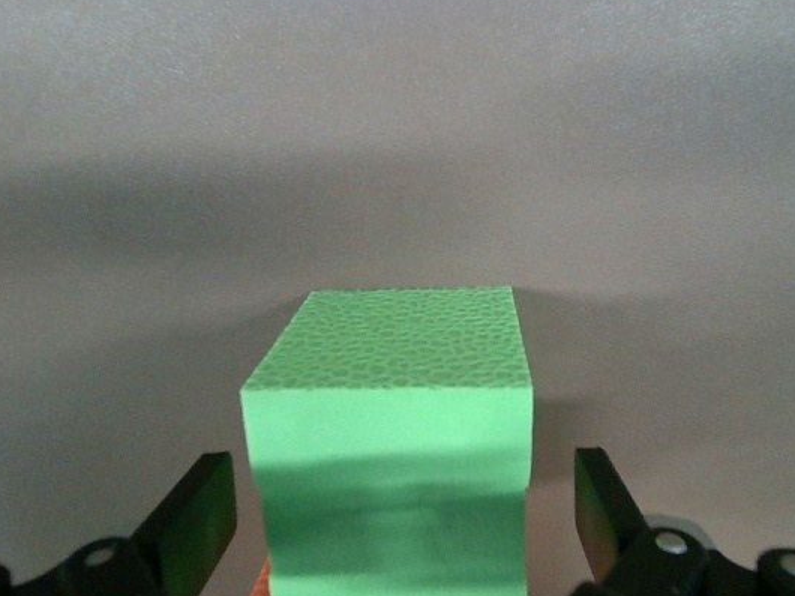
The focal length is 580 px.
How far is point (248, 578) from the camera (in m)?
0.203
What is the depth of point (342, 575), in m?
0.124
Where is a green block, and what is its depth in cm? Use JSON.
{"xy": [389, 403], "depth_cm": 11.3}
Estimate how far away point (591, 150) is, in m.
0.159
